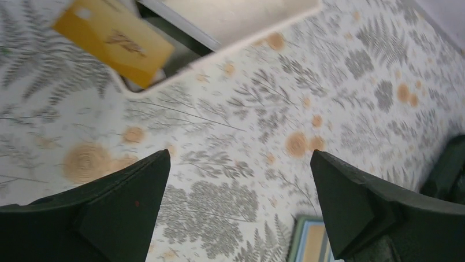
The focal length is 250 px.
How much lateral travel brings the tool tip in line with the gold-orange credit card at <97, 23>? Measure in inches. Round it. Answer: Roughly 5 in to the left for the gold-orange credit card at <97, 23>.
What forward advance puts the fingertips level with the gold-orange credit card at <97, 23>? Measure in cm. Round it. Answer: 12 cm ahead.
